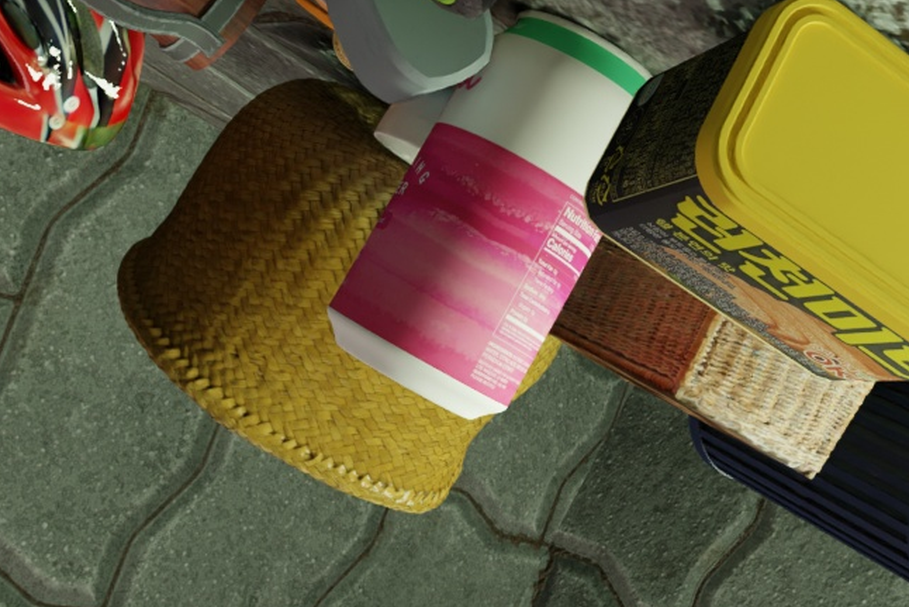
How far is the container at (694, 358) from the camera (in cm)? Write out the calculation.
Edges: (575, 288), (844, 432)
True size: about 16.4 cm
Size in pixels = sqrt((844 - 575)^2 + (432 - 288)^2) = 305 px
Focal length: about 1290 px
Distance = focal length * true size / size in pixels = 1290 * 16.4 / 305 = 69.4 cm
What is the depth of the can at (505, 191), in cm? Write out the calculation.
Edges: (603, 37), (405, 387)
True size: about 17.6 cm
Size in pixels = sqrt((603 - 405)^2 + (387 - 37)^2) = 402 px
Distance = focal length * true size / size in pixels = 1290 * 17.6 / 402 = 56.5 cm
